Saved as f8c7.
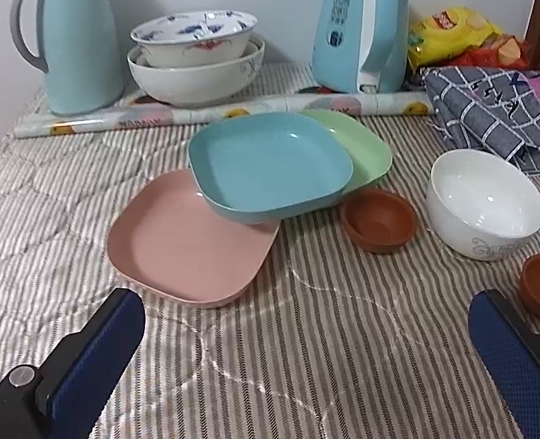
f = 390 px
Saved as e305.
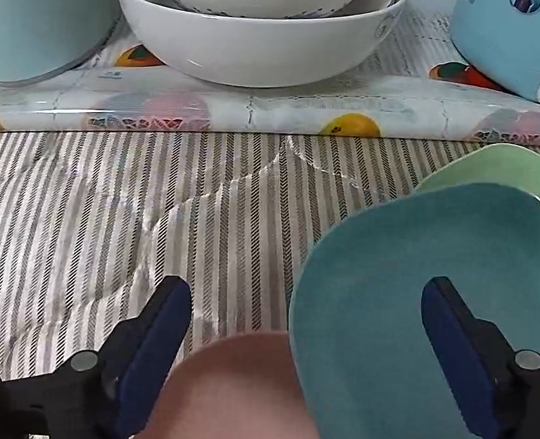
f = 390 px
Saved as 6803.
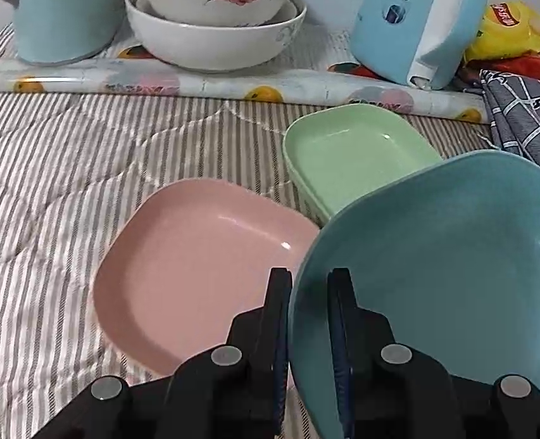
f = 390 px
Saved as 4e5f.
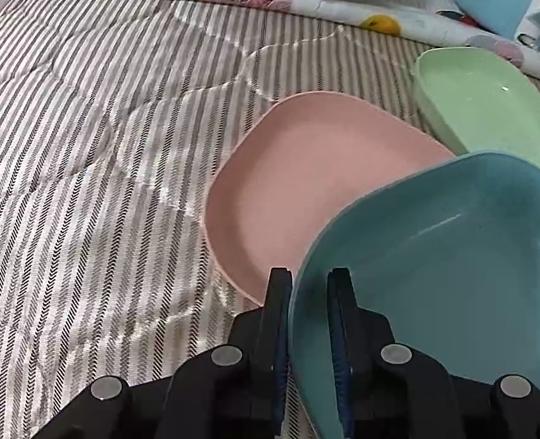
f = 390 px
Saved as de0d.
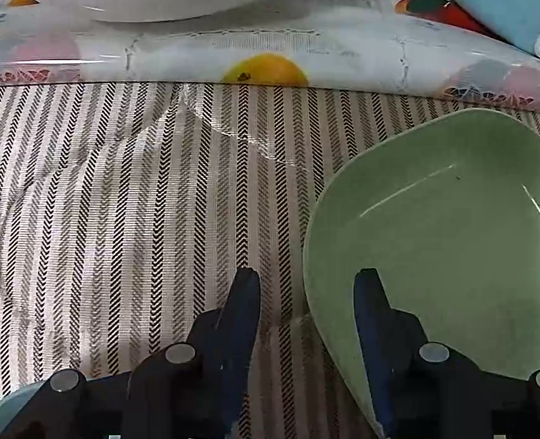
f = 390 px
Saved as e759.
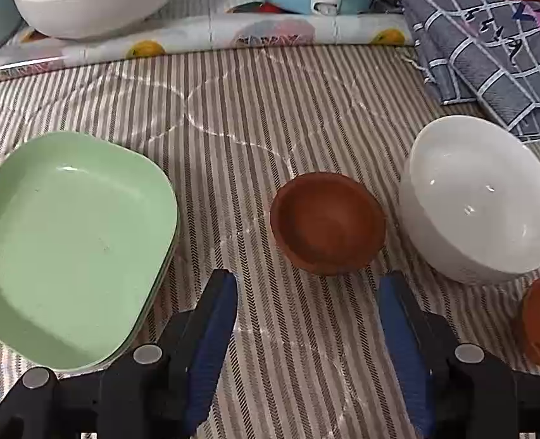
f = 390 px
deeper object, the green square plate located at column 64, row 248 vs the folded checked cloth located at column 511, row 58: folded checked cloth
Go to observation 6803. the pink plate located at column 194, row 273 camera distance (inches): 10
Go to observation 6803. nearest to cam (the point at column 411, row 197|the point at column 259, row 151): point at column 411, row 197
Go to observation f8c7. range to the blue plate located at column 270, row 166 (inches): 15
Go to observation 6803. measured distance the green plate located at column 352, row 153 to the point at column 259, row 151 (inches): 4
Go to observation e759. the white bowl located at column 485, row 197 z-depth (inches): 10
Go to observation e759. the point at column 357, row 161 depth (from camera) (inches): 12
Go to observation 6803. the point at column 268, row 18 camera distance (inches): 14
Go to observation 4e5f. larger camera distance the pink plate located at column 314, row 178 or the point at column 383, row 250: pink plate located at column 314, row 178
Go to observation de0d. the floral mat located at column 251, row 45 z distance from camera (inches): 6
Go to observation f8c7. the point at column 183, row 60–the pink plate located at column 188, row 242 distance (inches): 9
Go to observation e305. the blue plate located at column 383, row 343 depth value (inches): 5
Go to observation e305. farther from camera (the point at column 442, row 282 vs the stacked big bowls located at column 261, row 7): stacked big bowls located at column 261, row 7
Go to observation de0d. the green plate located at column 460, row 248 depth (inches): 6
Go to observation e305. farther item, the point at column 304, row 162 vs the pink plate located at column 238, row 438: point at column 304, row 162
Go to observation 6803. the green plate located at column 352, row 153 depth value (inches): 14
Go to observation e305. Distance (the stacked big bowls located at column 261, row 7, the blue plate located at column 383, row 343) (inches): 7
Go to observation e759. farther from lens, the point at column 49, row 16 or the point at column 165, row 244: point at column 49, row 16
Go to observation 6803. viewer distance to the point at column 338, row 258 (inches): 5
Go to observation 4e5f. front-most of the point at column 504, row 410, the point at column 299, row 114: point at column 504, row 410
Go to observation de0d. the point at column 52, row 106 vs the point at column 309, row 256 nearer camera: point at column 309, row 256
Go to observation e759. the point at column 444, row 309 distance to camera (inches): 9
